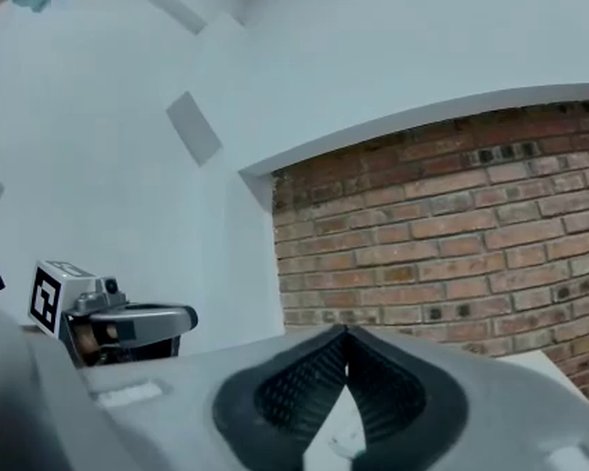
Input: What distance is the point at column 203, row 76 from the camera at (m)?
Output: 0.636 meters or so.
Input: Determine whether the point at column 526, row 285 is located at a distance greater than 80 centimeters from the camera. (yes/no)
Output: no
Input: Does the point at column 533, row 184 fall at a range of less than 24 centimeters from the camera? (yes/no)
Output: no
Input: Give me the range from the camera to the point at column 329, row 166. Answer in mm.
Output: Close to 690 millimeters.
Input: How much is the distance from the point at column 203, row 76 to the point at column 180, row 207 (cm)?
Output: Straight line: 47.1 centimeters.
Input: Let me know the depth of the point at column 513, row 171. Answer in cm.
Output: The point at column 513, row 171 sits about 35.9 centimeters away.
